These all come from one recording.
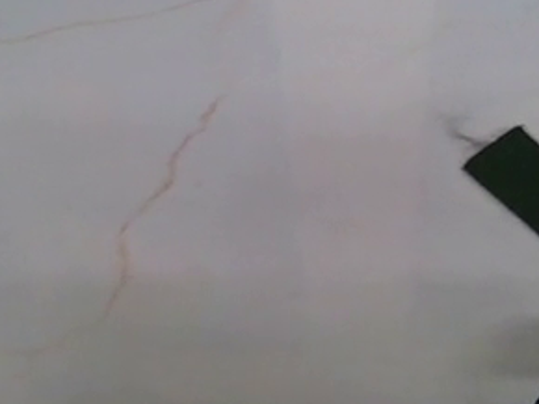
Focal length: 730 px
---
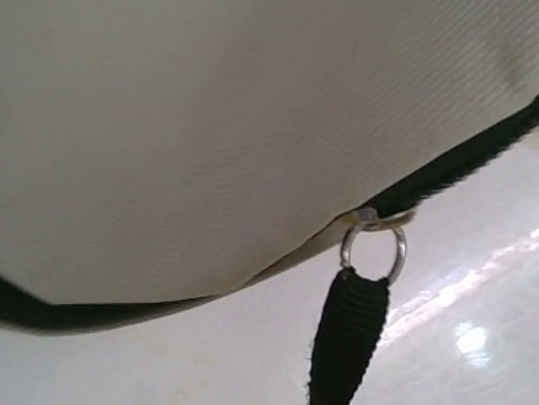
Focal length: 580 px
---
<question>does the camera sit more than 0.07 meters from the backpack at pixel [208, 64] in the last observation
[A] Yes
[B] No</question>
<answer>A</answer>
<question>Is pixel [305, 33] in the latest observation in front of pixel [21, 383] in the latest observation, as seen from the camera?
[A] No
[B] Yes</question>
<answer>B</answer>
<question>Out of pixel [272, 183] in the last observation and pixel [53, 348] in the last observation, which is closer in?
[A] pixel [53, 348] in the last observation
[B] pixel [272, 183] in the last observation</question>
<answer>B</answer>
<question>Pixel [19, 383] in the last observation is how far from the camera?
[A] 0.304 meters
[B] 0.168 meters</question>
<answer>B</answer>
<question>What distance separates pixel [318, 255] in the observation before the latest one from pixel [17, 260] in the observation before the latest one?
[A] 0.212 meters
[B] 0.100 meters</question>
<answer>B</answer>
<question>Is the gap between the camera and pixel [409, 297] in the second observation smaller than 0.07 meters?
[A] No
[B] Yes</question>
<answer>A</answer>
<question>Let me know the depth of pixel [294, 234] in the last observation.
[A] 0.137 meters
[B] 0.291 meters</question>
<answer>A</answer>
